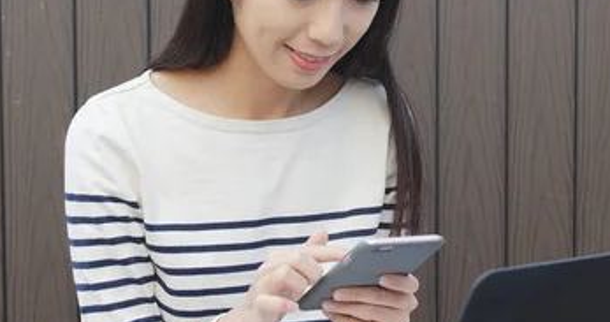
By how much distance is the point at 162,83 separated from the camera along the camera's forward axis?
149cm

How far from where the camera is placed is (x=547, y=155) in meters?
2.18

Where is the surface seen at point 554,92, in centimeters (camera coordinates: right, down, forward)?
(46, -13, 218)

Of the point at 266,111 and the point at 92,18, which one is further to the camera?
the point at 92,18

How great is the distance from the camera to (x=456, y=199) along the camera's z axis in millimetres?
2155

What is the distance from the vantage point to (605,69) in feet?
7.20

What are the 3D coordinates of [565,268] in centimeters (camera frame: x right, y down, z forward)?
(18, 7, 83)

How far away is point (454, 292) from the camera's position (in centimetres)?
217

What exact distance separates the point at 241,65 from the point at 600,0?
940 mm

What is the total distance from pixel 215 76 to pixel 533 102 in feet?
2.79

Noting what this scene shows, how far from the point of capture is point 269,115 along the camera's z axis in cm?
152

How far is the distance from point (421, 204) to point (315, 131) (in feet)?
0.55

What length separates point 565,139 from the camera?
7.18 ft

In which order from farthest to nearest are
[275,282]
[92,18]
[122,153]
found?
[92,18], [122,153], [275,282]

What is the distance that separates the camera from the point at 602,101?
7.21 feet

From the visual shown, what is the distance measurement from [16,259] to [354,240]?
0.73 metres

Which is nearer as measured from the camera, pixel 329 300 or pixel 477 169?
pixel 329 300

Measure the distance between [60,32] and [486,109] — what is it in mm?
751

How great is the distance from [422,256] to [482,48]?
1138 mm

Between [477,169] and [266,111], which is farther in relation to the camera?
[477,169]

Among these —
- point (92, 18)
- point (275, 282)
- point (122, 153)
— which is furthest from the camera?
point (92, 18)

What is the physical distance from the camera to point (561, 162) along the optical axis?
7.18 ft

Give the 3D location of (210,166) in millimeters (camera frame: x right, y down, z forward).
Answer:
(-113, 6, 1451)
